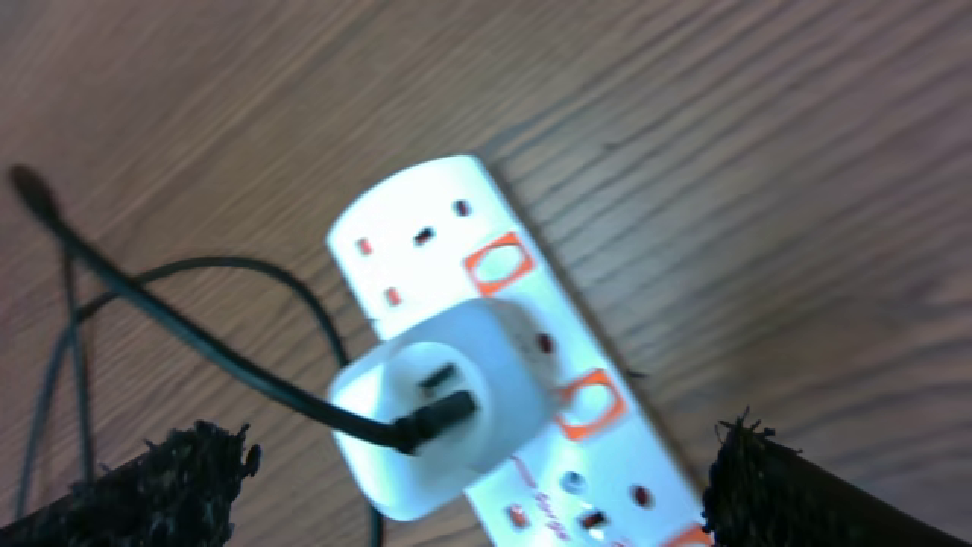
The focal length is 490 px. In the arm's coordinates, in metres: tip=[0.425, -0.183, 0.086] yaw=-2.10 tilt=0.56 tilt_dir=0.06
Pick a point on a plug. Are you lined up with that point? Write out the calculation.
Plug: pixel (457, 374)
Spot straight below the gripper: (529, 406)
Offset right in the picture ≈ -0.020 m
Offset up in the picture ≈ 0.008 m
Picture right, in the arm's axes = (cos(yaw), sin(yaw)) = (cos(-2.10), sin(-2.10)) = (-0.505, -0.863)
Picture up, in the arm's axes = (-sin(yaw), cos(yaw)) = (0.863, -0.505)
Move = offset right · picture right + offset up · picture up = -0.020 · (-0.505, -0.863) + 0.008 · (0.863, -0.505) = (0.017, 0.013) m
Goal = tip + move = (0.425, -0.183) + (0.017, 0.013) = (0.442, -0.170) m
Length of the move = √(0.017² + 0.013²) = 0.021 m
Lined up (within 0.02 m)? 0.021 ≥ 0.02, so no
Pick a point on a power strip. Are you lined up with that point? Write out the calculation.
Power strip: pixel (430, 242)
Spot straight below the gripper: (529, 406)
Offset right in the picture ≈ -0.044 m
Offset up in the picture ≈ 0.047 m
Picture right, in the arm's axes = (cos(yaw), sin(yaw)) = (cos(-2.10), sin(-2.10)) = (-0.505, -0.863)
Picture up, in the arm's axes = (-sin(yaw), cos(yaw)) = (0.863, -0.505)
Move = offset right · picture right + offset up · picture up = -0.044 · (-0.505, -0.863) + 0.047 · (0.863, -0.505) = (0.063, 0.014) m
Goal = tip + move = (0.425, -0.183) + (0.063, 0.014) = (0.488, -0.169) m
Length of the move = √(0.063² + 0.014²) = 0.065 m
Lined up (within 0.02 m)? 0.065 ≥ 0.02, so no
